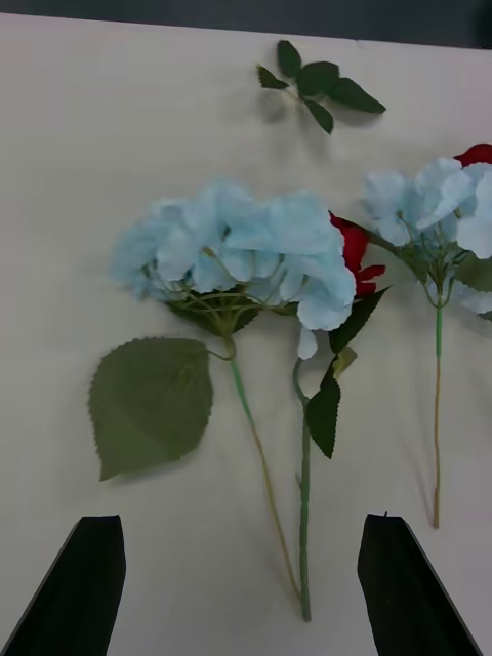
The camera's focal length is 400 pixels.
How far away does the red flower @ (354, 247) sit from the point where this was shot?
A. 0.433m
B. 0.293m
B
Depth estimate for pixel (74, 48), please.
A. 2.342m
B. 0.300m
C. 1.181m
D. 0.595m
B
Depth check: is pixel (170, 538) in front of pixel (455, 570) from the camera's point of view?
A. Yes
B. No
A
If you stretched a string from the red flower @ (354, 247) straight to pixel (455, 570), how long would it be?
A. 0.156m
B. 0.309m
B
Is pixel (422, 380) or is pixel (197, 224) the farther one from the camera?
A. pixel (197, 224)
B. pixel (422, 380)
B
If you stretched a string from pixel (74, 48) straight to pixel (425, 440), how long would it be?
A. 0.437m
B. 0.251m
A
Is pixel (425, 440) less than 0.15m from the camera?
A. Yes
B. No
B
